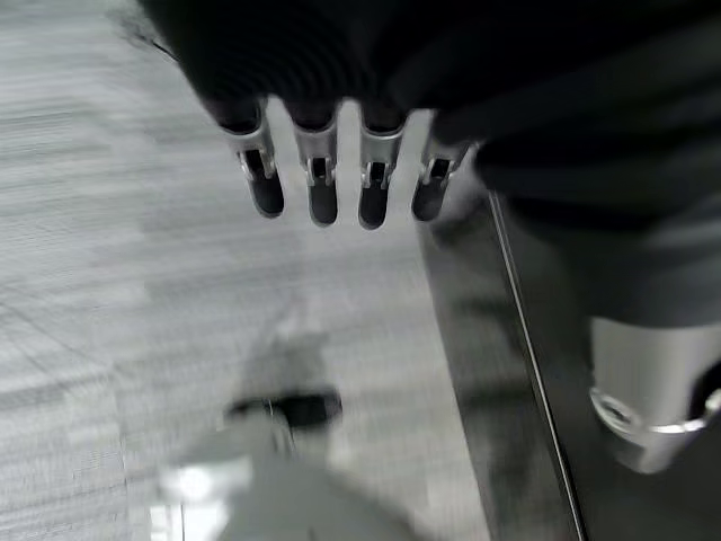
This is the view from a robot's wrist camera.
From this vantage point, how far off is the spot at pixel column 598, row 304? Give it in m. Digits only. 0.078
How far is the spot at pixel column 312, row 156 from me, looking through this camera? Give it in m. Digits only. 0.147
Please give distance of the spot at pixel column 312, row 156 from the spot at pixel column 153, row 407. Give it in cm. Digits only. 56.4
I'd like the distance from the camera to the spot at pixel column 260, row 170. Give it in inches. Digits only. 5.5
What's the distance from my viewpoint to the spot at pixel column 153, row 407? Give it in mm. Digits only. 551
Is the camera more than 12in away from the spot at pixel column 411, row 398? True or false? true
